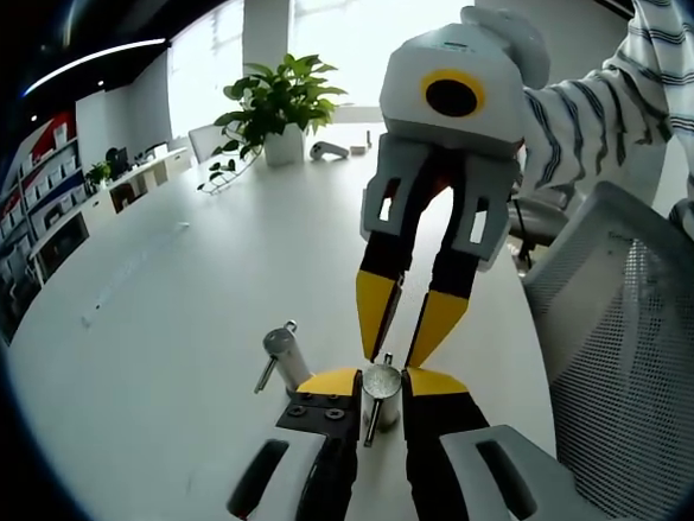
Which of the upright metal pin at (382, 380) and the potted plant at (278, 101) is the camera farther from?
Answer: The potted plant, by depth.
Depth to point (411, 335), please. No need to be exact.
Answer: Around 21 cm.
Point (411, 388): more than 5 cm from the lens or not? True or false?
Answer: True
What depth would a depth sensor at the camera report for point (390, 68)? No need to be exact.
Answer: Looks like 9 cm.
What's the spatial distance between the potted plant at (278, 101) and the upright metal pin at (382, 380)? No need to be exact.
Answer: roughly 74 cm
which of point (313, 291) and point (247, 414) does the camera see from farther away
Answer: That's point (313, 291).
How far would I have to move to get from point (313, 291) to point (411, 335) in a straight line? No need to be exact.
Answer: Roughly 11 cm.
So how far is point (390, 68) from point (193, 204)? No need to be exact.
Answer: Roughly 61 cm.
